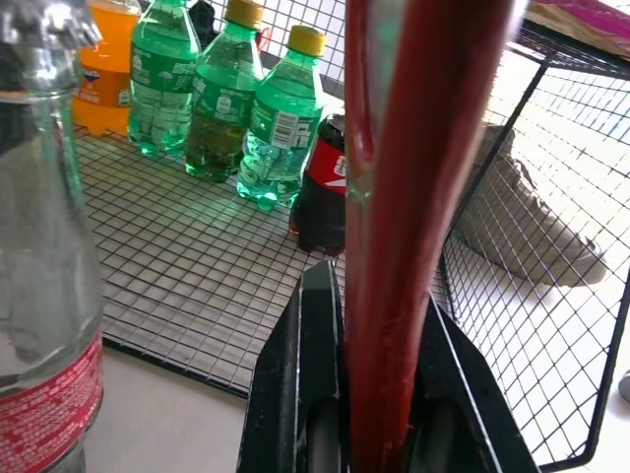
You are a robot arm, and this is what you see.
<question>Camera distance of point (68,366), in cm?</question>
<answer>10.5 centimetres</answer>
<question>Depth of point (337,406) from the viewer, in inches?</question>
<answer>2.3 inches</answer>
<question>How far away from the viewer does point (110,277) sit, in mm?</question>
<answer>246 millimetres</answer>
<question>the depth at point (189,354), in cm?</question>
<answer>21.8 centimetres</answer>
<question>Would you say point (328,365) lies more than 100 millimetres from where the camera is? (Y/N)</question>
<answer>N</answer>
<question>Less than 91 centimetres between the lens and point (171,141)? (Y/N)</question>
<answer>Y</answer>
